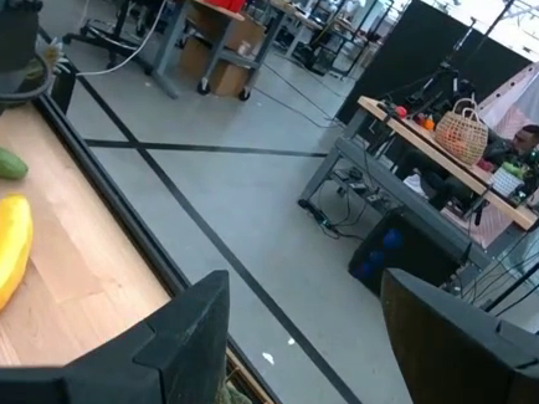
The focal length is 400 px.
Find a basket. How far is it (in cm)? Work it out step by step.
Position in the image: (461, 131)
Endpoints: (444, 114), (486, 145)
Span in the image = √((486 − 444)² + (145 − 114)²) = 52 px
True span ≈ 30.3 cm
Depth = focal length × true span / span in the image = 400 × 30.3 / 52 = 233.1 cm
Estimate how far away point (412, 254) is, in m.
2.240
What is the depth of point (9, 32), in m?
0.318
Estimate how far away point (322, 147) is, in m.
4.089
